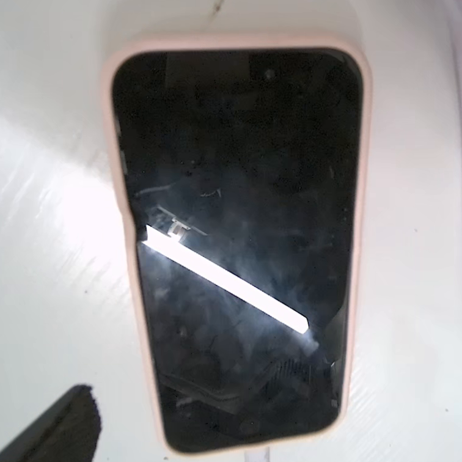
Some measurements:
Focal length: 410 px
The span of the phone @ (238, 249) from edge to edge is 2.9 inches.
